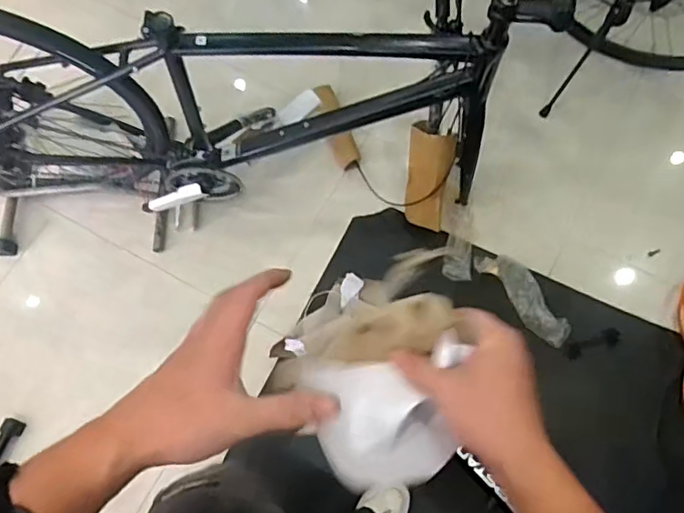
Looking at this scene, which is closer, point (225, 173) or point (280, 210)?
point (225, 173)

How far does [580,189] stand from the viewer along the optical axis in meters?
1.62

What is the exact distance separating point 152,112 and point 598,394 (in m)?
1.24

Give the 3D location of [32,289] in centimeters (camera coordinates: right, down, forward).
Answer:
(-79.9, 8.7, 150.1)

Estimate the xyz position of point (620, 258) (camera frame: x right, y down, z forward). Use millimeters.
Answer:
(740, 6, 1490)

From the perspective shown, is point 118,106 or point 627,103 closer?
point 118,106

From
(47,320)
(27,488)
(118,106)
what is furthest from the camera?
(47,320)

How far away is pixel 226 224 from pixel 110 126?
36.0cm

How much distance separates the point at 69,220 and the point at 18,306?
0.836 feet

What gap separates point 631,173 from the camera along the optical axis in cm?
160.0

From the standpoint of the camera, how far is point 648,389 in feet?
4.48

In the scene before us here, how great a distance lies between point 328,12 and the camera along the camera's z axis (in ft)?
6.15

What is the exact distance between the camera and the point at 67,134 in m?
1.37

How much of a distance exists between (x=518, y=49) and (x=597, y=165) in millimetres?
421

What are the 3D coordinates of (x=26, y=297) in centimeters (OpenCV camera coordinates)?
(-80.8, 10.7, 149.2)

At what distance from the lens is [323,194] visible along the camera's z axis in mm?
1572

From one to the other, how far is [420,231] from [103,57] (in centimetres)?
81.7

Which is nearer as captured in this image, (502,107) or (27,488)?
(27,488)

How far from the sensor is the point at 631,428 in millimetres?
1356

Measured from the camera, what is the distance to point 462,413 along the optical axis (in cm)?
37.9

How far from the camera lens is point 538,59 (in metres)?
1.71

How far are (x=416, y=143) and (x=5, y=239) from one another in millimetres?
1078

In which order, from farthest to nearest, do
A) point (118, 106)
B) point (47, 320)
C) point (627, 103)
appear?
point (627, 103)
point (47, 320)
point (118, 106)
